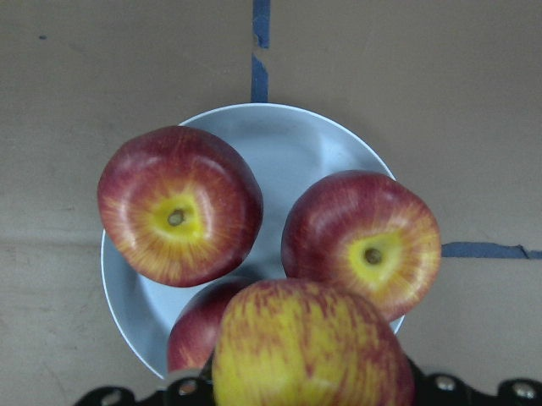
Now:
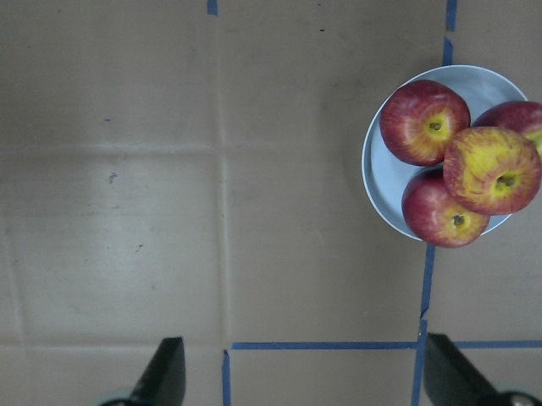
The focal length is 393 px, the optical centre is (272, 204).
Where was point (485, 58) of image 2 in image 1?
[324, 95]
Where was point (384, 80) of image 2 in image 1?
[153, 125]
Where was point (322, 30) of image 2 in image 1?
[42, 36]
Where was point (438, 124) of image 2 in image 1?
[178, 214]
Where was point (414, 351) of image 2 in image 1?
out of view
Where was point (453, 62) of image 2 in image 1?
[268, 98]
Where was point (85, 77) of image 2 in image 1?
out of view
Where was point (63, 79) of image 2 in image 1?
out of view
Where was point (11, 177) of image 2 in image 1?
out of view
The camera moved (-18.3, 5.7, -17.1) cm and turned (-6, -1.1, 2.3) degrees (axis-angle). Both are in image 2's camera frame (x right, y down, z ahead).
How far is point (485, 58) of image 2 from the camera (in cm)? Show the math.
Same point in image 1: (324, 95)
Lens distortion: small
With the camera's turn undone = (324, 95) rotated by (6, 1.1, -2.3) degrees = (328, 47)
Shift in x = 328 - 485 = -157 px
Pixels from centre = 328 - 272 = 56 px
Depth = (focal length · move right - pixels from centre · move ahead) / shift = (393 · (-18.3) - 56 · (-17.1)) / (-157) = (-7191.9 - (-957.6)) / (-157) = -6234.3 / (-157) = 39.7 cm
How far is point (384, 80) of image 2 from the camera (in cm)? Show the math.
Same point in image 1: (153, 125)
Lens distortion: small
With the camera's turn undone = (153, 125) rotated by (6, 1.1, -2.3) degrees = (154, 87)
Shift in x = 154 - 384 = -230 px
Pixels from centre = 154 - 272 = -118 px
Depth = (focal length · move right - pixels from centre · move ahead) / shift = (393 · (-18.3) - (-118) · (-17.1)) / (-230) = (-7191.9 - 2017.8) / (-230) = -9209.7 / (-230) = 40.0 cm
